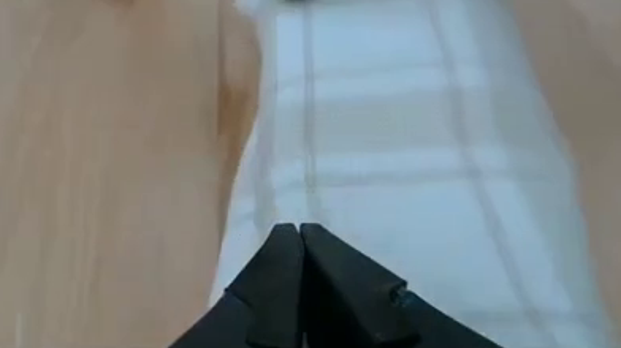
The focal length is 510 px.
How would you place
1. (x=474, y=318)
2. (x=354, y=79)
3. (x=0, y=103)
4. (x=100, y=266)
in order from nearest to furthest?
1. (x=474, y=318)
2. (x=354, y=79)
3. (x=100, y=266)
4. (x=0, y=103)

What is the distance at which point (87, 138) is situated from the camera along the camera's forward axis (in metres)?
0.232

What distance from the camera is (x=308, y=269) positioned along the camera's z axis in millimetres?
89

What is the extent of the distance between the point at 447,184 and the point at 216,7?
21.4 centimetres

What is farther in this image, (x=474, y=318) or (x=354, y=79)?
(x=354, y=79)

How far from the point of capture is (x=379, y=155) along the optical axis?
137 millimetres

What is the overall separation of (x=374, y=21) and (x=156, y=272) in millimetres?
122

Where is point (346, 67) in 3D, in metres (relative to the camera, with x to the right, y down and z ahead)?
(0.010, -0.032, 0.157)

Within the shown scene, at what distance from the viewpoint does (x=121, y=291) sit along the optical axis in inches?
7.42

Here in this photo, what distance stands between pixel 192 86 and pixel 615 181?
0.200 m

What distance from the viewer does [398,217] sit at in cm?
12.6

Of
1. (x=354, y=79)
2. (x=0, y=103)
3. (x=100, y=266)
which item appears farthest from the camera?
(x=0, y=103)

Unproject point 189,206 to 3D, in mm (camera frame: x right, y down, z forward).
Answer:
(-52, 14, 214)

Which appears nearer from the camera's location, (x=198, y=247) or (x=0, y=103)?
(x=198, y=247)

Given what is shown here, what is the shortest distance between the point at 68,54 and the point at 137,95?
0.053 m

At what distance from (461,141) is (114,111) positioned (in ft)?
0.563

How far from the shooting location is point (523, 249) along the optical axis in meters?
0.124

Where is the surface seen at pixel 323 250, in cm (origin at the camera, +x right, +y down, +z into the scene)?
(0.2, 1.3, 9.1)

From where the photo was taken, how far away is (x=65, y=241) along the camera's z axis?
19.9cm

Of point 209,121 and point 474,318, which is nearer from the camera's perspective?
point 474,318

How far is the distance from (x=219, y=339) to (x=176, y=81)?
0.713ft

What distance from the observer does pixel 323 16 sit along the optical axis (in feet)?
0.561

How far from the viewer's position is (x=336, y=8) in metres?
0.174
